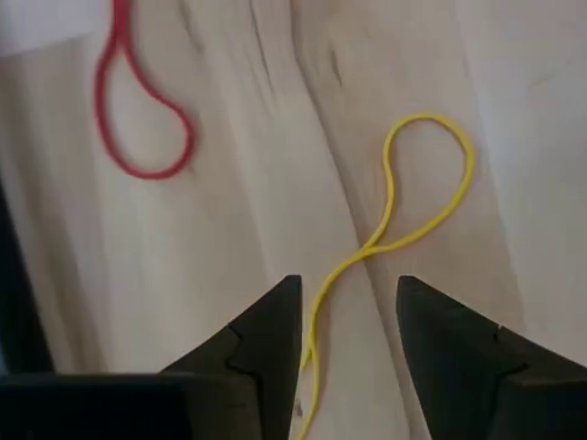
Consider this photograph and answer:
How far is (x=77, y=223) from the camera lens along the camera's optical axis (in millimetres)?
162

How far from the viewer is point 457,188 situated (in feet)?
0.452

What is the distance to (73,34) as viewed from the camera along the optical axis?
15.7 centimetres

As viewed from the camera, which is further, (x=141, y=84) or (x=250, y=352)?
(x=141, y=84)

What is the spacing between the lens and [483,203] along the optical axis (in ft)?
0.449

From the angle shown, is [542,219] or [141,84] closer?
[542,219]

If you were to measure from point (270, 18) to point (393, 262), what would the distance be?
0.326 feet

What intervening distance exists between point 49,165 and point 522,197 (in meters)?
0.180

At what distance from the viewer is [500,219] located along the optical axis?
13.6cm

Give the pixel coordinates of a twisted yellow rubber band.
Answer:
(411, 183)

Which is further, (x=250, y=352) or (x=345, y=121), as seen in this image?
(x=345, y=121)

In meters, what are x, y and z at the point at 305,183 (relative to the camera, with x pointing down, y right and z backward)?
(-0.013, 0.005, -0.147)

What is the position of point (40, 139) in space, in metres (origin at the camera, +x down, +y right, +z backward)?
(-0.032, -0.100, -0.162)

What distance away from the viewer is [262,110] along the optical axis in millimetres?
148

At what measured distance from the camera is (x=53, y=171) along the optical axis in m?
0.162

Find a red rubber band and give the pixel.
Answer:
(136, 110)

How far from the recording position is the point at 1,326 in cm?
15.6

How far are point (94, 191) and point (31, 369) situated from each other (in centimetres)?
7.5

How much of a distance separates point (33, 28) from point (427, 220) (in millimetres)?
169
